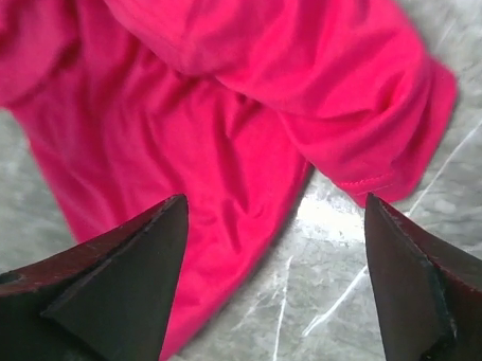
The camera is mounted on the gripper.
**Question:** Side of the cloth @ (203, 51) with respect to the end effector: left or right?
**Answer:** left

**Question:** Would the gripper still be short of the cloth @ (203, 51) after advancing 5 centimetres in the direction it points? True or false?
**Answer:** true

